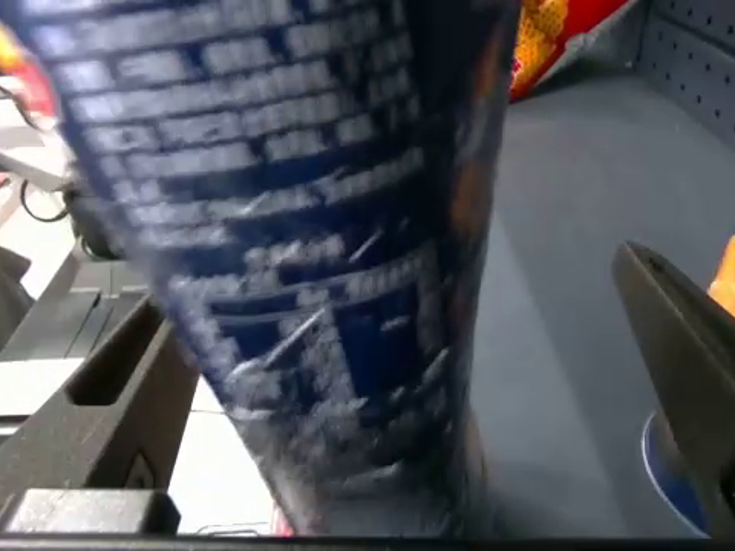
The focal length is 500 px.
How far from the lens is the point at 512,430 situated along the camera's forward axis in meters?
0.219

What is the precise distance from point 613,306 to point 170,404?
8.82 inches

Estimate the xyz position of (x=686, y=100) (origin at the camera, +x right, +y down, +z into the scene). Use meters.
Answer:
(0.246, -0.135, 0.380)

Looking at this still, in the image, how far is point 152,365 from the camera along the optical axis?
0.090 m

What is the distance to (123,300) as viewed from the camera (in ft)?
1.496

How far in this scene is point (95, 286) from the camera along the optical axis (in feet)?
1.540

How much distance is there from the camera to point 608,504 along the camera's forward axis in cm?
18.9

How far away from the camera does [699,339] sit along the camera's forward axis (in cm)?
9.0

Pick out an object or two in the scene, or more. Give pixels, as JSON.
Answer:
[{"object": "canister", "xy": [303, 276]}]

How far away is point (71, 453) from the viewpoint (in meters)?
0.074

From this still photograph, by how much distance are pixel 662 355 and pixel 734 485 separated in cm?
2.8

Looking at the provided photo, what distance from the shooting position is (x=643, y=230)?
28.9 centimetres

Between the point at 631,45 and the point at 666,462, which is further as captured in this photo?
the point at 631,45

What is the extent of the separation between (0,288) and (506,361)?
62.78 inches

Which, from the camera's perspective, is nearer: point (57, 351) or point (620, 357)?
point (620, 357)

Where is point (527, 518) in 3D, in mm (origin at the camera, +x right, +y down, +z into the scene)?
(62, 94, 192)

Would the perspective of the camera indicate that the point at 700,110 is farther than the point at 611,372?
Yes

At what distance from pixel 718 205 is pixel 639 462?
17.9cm
